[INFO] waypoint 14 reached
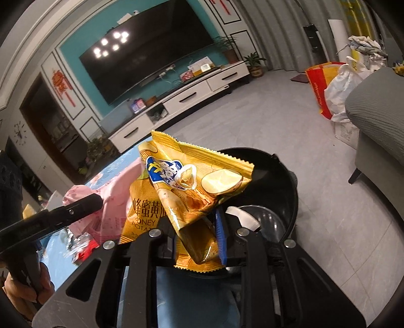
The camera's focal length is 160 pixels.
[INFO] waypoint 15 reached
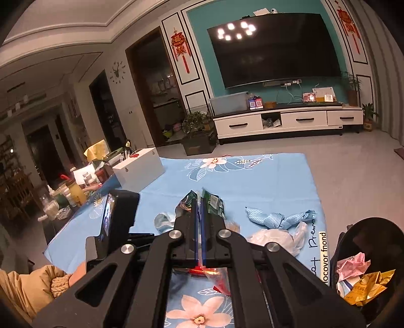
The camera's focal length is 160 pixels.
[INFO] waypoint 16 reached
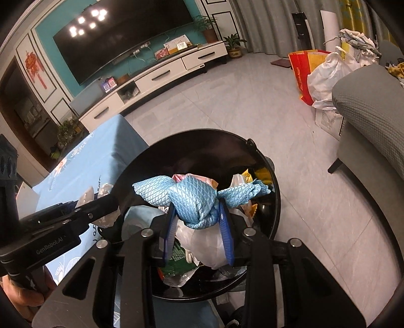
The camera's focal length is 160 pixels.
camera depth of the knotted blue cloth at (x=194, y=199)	4.0 inches
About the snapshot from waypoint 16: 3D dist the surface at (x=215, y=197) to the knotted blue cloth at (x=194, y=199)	0.7 inches
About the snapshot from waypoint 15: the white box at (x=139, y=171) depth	21.9 inches
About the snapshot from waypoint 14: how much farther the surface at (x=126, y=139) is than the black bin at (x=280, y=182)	62.6 inches
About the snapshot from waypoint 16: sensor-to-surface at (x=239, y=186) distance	5.5 inches
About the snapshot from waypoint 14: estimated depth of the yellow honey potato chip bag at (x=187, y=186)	4.1 inches
